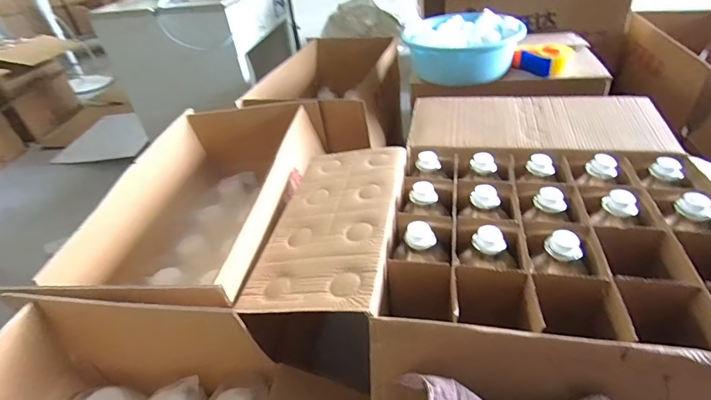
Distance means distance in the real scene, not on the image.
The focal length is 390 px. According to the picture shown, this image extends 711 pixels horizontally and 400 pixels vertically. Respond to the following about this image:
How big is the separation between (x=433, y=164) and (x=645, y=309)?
46.1 cm

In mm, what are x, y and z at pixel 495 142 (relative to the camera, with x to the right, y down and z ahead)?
(329, -135, 886)

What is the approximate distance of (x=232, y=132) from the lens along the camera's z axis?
1.083 metres

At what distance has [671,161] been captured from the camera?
2.521ft

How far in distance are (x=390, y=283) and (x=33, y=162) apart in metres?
1.747

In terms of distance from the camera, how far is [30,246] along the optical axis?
1.461 metres

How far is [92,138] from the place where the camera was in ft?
5.771

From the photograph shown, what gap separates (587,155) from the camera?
0.811 metres

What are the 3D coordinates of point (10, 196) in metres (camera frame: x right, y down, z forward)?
(-1.275, -0.015, 1.513)

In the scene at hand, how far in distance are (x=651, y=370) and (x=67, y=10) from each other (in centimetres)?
281.1

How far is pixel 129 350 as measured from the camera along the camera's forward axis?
78.4 cm

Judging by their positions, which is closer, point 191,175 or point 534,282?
point 534,282

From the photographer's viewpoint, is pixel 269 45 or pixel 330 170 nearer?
pixel 330 170

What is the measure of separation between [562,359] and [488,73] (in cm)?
78.5

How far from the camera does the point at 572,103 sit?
3.218 ft

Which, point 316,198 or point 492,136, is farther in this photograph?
point 492,136

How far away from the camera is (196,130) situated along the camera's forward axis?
110.1cm

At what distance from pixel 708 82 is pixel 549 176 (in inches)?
29.66

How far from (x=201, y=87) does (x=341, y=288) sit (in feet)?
3.535

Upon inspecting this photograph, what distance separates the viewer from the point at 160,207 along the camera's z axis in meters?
0.999

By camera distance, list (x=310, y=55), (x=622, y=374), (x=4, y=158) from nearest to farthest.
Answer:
(x=622, y=374) → (x=310, y=55) → (x=4, y=158)

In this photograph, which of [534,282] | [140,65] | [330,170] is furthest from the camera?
[140,65]

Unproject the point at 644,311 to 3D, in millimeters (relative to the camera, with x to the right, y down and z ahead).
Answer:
(420, 161, 536)
